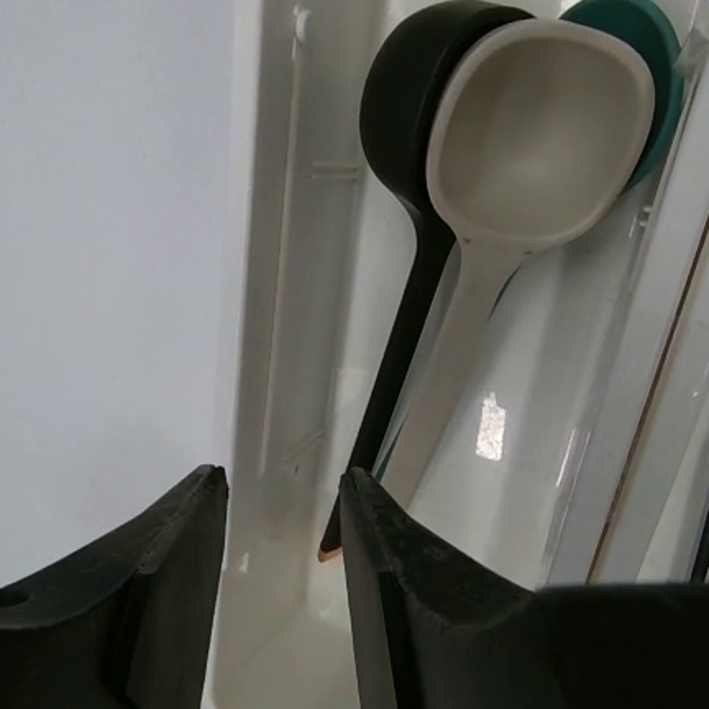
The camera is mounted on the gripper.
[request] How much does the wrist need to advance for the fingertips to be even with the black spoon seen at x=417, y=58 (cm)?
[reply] I'd say 5.7 cm.
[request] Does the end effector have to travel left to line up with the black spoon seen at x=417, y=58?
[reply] no
